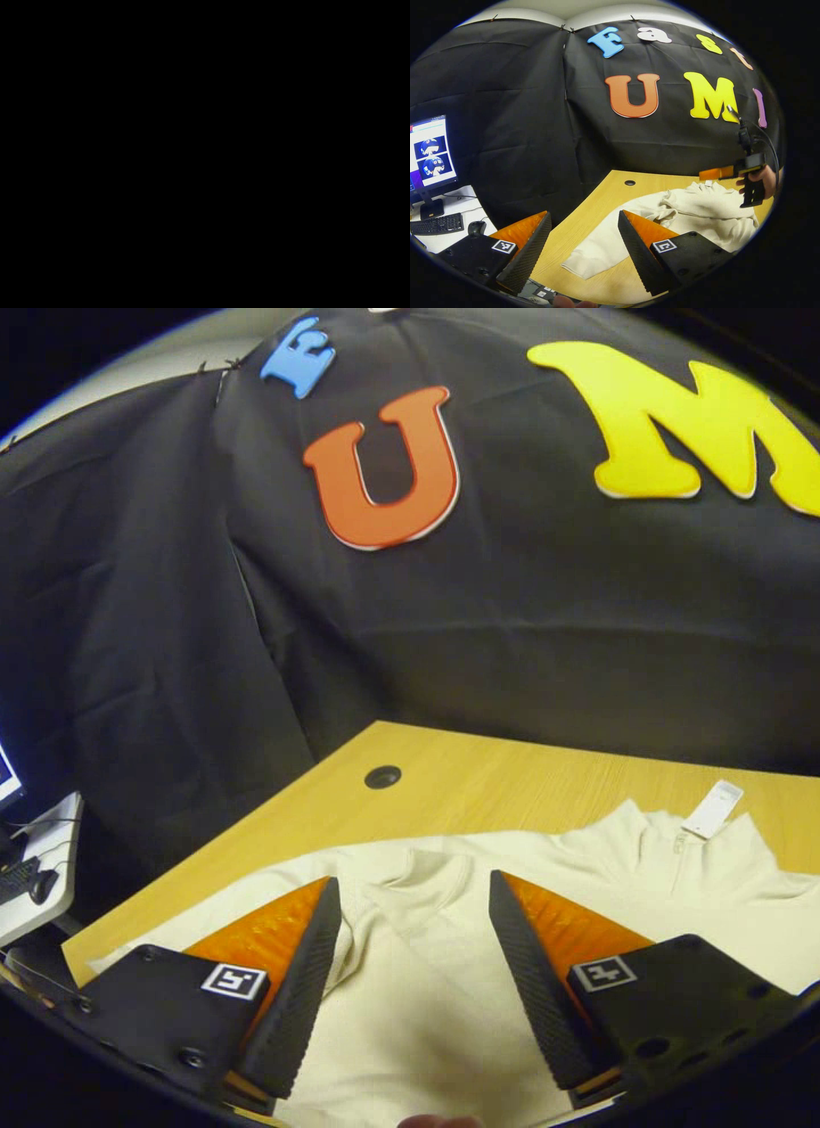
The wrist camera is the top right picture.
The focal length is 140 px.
Prompt: Pixel (586, 129) from the tabletop at (588, 201), distance? Tell me briefly.
Response: About 507 millimetres.

Prompt: Compute the depth of the tabletop at (588, 201) in camera coordinates. Tell me briefly.
Response: Maybe 473 millimetres.

Prompt: I'm checking: pixel (480, 210) further than 200 millimetres from the camera? Reply YES or NO.
Response: YES

Prompt: How much larger is the depth of pixel (540, 147) than that of pixel (641, 221)? Tell me briefly.
Response: Around 525 millimetres, I think.

Prompt: Give the depth of pixel (551, 162) relative to the camera. Tell me briefly.
Response: Approximately 705 millimetres.

Prompt: From the camera's point of view, how much farther is pixel (586, 129) than pixel (505, 139)? Tell me briefly.
Response: by 319 millimetres

Prompt: Tell me how far into the scene pixel (573, 79) sits, measured from the camera. Tell me briefly.
Response: About 700 millimetres.

